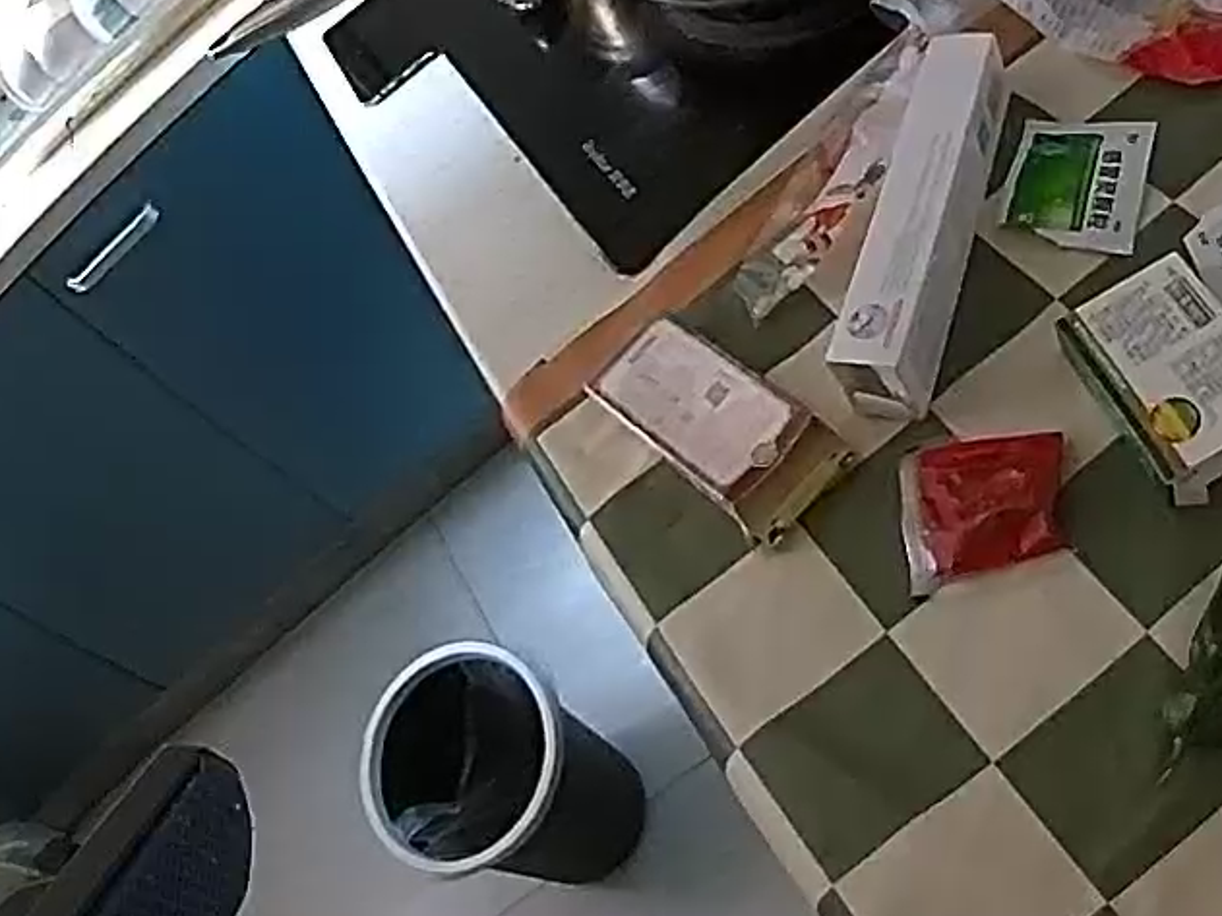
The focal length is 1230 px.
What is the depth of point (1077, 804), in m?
0.451
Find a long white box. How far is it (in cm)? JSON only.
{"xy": [922, 225], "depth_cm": 57.4}
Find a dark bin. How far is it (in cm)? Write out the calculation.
Position in the image: (487, 767)
Edge pixels: (388, 690), (594, 884)
Span in pixels = √((594 − 388)² + (884 − 690)²) = 283 px
Real span ≈ 30.8 cm
Distance from the camera = focal length × real span / span in pixels = 1230 × 30.8 / 283 = 133.9 cm
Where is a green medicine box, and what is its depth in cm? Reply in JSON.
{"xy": [1184, 380], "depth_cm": 50.0}
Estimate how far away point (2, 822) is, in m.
1.600
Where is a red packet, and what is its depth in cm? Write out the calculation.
Position in the image: (984, 506)
Edge pixels: (903, 520), (1059, 503)
Span in pixels = √((1059 − 903)² + (520 − 503)²) = 157 px
Real span ≈ 7.0 cm
Distance from the camera = focal length × real span / span in pixels = 1230 × 7.0 / 157 = 54.8 cm
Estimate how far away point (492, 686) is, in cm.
128.1
